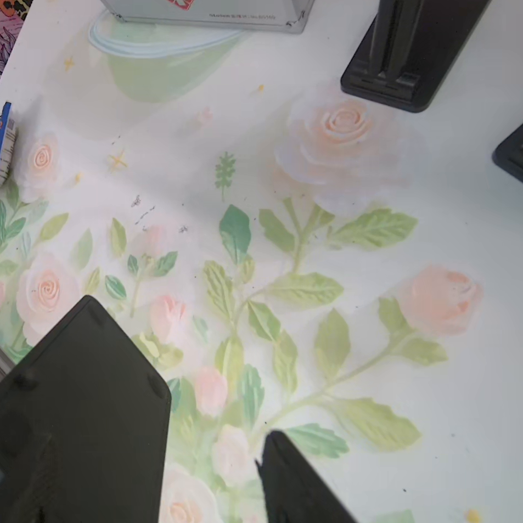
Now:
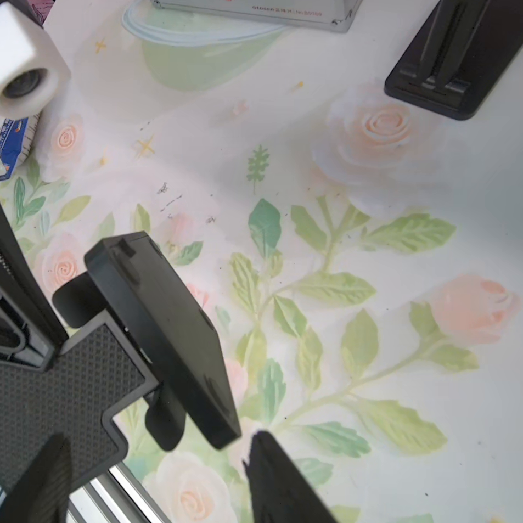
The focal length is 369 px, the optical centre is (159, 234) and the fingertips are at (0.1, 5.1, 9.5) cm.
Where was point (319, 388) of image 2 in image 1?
[296, 391]
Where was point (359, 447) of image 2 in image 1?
[337, 447]
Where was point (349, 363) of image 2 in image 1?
[323, 363]
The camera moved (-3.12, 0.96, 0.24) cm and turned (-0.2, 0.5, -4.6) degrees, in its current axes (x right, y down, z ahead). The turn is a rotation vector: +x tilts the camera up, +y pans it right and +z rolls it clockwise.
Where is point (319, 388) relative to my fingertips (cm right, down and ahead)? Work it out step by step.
Same point in image 1: (296, 391)
Lens distortion: small
Corrected for the turn = (296, 391) rotated by (0.2, -0.5, 4.6) degrees = (279, 399)
Disparity in x = 279 - 319 = -40 px
Pixels from centre = 279 - 159 = 120 px
Depth = (focal length * move right - pixels from centre * move ahead) / disparity = (369 * (-3.12) - 120 * 0.24) / (-40) = (-1151.28 - 28.8) / (-40) = -1180.08 / (-40) = 29.5 cm
Right of the camera: about 12.8 cm
Down from the camera: about 11.5 cm
Offset = (right, down, depth) - fingertips = (12.8, 11.5, 29.5) - (0.1, 5.1, 9.5) = (12.7, 6.4, 20.0) cm
Between the fingers? no
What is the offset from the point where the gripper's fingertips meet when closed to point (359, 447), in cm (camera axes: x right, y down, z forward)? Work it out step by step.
Same point in image 1: (337, 447)
Lens distortion: small
Corrected for the turn = (337, 447) rotated by (0.2, -0.5, 4.6) degrees = (315, 458)
Disparity in x = 315 - 359 = -44 px
Pixels from centre = 315 - 159 = 156 px
Depth = (focal length * move right - pixels from centre * move ahead) / disparity = (369 * (-3.12) - 156 * 0.24) / (-44) = (-1151.28 - 37.44) / (-44) = -1188.72 / (-44) = 27.0 cm
Right of the camera: about 14.7 cm
Down from the camera: about 14.5 cm
Offset = (right, down, depth) - fingertips = (14.7, 14.5, 27.0) - (0.1, 5.1, 9.5) = (14.6, 9.4, 17.5) cm
Between the fingers? no
